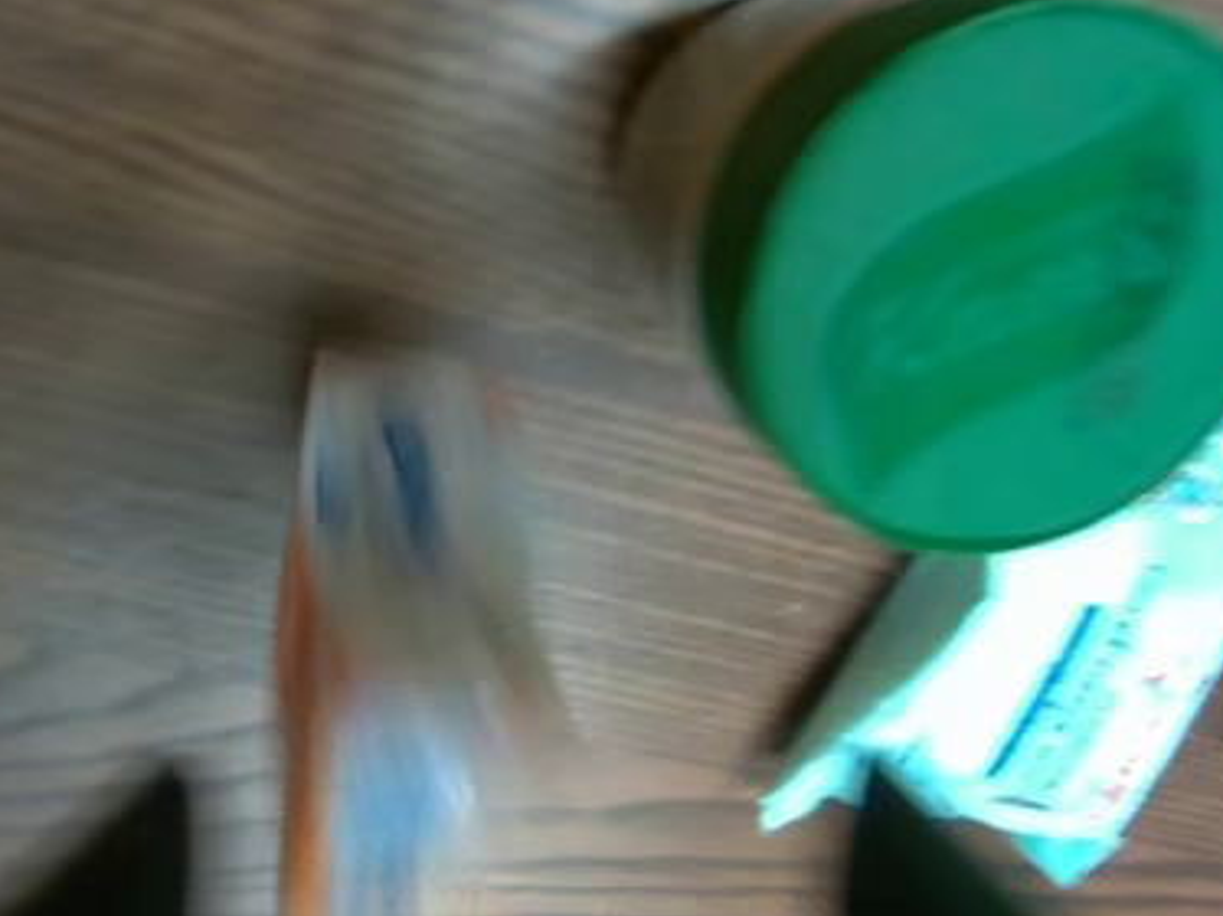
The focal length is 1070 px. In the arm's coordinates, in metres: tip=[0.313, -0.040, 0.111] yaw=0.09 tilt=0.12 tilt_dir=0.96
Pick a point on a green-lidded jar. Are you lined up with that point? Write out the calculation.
Green-lidded jar: pixel (963, 181)
Spot straight below the gripper: (437, 391)
Offset right in the image: about 0.055 m
Offset up in the image: about 0.051 m
Image right, in the arm's axes = (cos(yaw), sin(yaw)) = (cos(0.09), sin(0.09)) = (0.996, 0.090)
Image up, in the arm's axes = (-sin(yaw), cos(yaw)) = (-0.090, 0.996)
Move = offset right * image right + offset up * image up = 0.055 * (0.996, 0.090) + 0.051 * (-0.090, 0.996) = (0.050, 0.056) m
Goal = tip + move = (0.313, -0.040) + (0.050, 0.056) = (0.363, 0.016) m
Length of the move = sqrt(0.050^2 + 0.056^2) = 0.075 m
Lined up (within 0.02 m)? 0.075 >= 0.02, so no
